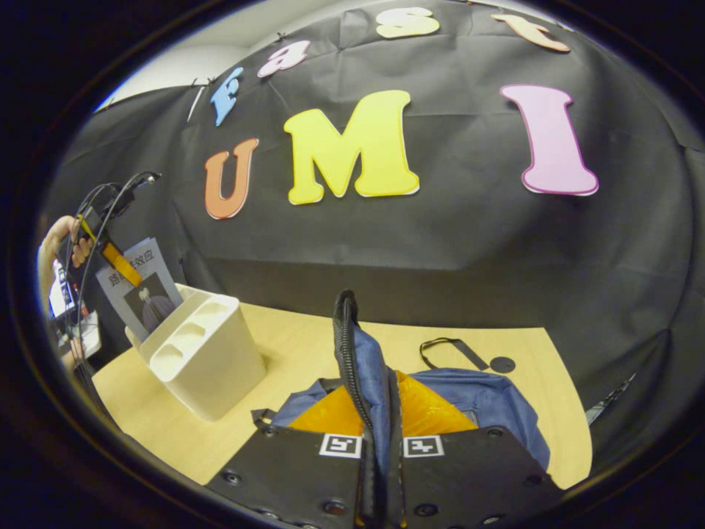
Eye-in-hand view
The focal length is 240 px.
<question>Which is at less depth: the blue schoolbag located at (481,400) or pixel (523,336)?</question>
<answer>blue schoolbag located at (481,400)</answer>
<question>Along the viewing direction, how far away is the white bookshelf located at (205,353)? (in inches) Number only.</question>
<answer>11.2</answer>
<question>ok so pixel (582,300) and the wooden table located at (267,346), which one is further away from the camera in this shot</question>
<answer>wooden table located at (267,346)</answer>
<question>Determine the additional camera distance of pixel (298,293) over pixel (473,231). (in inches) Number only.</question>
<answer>10.3</answer>
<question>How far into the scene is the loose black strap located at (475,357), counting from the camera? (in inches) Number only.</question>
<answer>15.7</answer>
